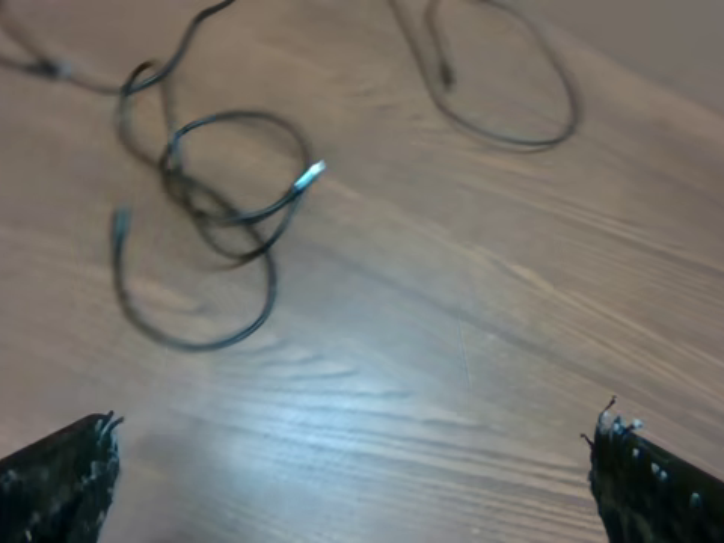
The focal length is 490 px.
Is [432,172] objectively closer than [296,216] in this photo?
No

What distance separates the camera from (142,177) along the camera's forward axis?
415 mm

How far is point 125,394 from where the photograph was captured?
0.353 m

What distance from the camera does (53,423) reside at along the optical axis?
335 mm

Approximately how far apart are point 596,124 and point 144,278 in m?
0.538

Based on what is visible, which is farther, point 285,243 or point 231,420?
point 285,243

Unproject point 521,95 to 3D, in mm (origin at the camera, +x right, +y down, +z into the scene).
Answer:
(188, -208, 578)

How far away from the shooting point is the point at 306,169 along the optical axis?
18.09 inches

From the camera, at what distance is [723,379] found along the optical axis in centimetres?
51.0

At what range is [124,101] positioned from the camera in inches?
17.12

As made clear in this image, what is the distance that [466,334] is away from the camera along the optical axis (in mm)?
446

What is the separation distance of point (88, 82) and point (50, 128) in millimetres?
57

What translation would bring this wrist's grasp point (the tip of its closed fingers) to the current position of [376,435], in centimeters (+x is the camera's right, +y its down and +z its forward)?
(1.2, 9.7, 29.7)

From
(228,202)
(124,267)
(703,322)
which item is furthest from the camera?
(703,322)

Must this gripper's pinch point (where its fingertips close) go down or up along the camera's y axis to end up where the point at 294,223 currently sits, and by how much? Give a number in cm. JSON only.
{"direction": "up", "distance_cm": 7.6}

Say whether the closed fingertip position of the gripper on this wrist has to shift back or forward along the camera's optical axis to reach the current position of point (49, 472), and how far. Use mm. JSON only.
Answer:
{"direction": "back", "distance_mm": 21}

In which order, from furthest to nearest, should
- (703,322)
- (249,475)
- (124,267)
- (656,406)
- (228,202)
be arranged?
(703,322) > (656,406) > (228,202) > (124,267) > (249,475)

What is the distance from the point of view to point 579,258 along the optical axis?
513 millimetres

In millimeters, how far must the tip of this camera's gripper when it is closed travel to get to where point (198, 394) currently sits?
304

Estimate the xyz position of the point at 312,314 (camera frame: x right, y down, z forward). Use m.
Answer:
(-0.041, 0.036, 0.413)

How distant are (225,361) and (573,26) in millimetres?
614

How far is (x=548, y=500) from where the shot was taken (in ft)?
1.351

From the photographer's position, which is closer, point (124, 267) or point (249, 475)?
point (249, 475)

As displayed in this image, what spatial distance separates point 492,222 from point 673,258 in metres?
0.229

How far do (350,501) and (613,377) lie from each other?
282 mm

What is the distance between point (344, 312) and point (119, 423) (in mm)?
189

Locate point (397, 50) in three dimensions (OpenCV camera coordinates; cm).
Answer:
(4.0, -24.8, 54.9)
